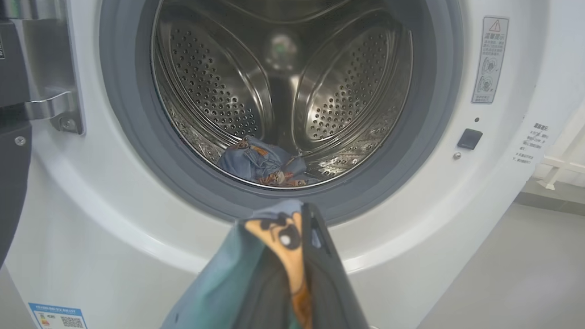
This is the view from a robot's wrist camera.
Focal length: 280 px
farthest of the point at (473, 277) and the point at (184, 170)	The point at (473, 277).
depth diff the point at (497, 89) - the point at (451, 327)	-34.8 cm.
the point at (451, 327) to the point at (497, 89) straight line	61.7 cm.
